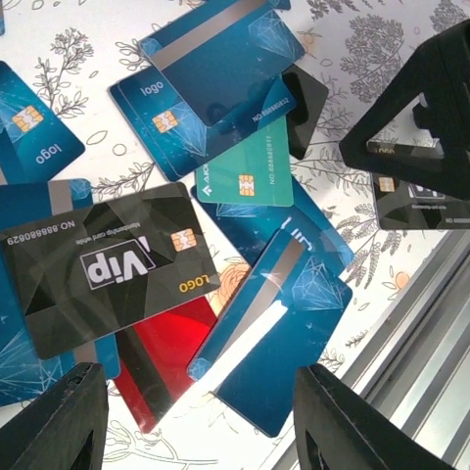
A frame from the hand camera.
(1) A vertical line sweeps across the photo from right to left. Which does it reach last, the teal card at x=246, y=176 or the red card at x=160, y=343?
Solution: the red card
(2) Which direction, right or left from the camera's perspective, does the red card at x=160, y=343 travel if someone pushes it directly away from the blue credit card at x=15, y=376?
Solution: right
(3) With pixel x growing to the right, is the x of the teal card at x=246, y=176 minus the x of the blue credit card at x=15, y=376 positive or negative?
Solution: positive
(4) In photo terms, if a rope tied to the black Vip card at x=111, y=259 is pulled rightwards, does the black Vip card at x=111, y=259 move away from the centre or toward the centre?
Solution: toward the centre
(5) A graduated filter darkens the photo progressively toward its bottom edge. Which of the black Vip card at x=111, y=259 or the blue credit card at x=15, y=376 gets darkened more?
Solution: the blue credit card
